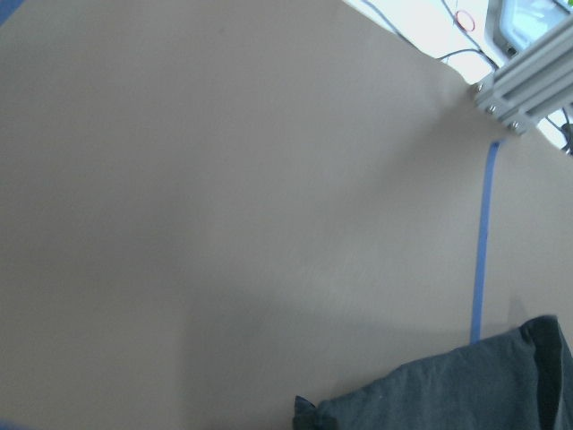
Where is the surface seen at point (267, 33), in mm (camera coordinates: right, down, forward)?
(-17, -154, 349)

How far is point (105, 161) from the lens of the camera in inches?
10.12

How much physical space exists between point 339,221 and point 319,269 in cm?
4.2

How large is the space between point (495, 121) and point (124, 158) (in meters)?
0.36

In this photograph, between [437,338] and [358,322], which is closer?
[358,322]

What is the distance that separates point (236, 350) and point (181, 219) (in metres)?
0.09

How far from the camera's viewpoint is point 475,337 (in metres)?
0.33

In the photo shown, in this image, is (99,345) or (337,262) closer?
(99,345)

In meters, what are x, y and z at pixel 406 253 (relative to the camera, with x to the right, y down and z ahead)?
(0.094, 0.028, 0.326)

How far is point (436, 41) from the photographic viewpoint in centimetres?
63.1

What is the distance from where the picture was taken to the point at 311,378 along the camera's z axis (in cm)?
26.3

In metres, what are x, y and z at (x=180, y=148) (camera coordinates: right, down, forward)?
(-0.072, -0.047, 0.281)

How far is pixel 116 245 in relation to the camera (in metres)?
0.24

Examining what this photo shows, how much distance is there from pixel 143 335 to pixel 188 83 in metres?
0.18

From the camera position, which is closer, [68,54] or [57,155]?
[57,155]

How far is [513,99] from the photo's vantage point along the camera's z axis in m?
0.40

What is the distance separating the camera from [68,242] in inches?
9.17

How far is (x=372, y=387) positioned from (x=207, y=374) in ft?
0.36

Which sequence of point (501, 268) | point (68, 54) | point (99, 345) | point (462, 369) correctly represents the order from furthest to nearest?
1. point (501, 268)
2. point (462, 369)
3. point (68, 54)
4. point (99, 345)

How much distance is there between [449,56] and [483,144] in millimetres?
282

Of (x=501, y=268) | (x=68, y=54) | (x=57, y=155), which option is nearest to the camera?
(x=57, y=155)

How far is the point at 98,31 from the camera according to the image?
0.28 metres

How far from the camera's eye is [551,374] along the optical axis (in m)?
0.34
